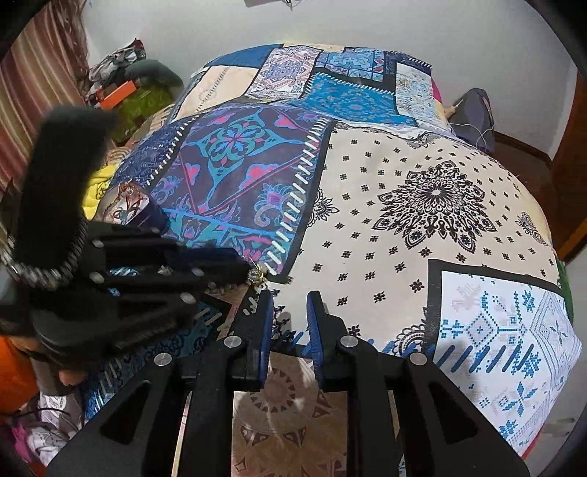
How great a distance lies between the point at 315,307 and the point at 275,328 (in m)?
0.046

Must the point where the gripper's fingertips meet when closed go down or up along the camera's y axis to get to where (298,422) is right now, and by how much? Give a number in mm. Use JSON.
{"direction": "down", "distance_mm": 61}

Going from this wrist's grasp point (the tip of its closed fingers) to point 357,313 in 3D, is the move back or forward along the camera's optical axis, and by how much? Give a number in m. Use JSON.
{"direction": "back", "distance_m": 0.020}

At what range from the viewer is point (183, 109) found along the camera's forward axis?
489 millimetres

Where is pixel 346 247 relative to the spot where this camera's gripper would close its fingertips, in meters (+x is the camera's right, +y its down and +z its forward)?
(0.042, -0.033, 0.029)

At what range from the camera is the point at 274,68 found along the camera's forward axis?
519 mm

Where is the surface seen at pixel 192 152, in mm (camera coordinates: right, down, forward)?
(-120, -115, 256)

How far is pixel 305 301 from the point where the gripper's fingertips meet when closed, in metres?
0.016

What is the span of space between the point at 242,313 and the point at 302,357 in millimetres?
59

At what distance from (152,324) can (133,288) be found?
0.96 inches

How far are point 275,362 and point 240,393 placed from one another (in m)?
0.031

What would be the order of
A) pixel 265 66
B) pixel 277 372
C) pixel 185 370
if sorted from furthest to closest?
pixel 265 66 → pixel 277 372 → pixel 185 370

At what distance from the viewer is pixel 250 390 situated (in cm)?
6.4

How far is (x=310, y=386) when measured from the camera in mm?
103

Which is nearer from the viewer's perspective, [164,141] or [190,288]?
[190,288]

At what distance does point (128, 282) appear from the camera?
91 mm

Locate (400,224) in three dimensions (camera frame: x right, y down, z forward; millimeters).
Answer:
(79, -13, 142)

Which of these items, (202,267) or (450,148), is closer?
(202,267)

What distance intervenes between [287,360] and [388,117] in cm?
46.1

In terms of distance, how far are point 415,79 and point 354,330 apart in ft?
2.215

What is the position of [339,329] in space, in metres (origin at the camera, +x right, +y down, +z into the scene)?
(0.022, 0.035, 0.086)

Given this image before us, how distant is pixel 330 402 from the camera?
0.090 meters

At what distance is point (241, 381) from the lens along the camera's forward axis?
0.209 feet

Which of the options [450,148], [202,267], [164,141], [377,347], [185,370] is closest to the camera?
[185,370]

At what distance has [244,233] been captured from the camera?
0.634ft

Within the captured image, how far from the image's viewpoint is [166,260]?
0.141 meters

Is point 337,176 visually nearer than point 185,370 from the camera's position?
No
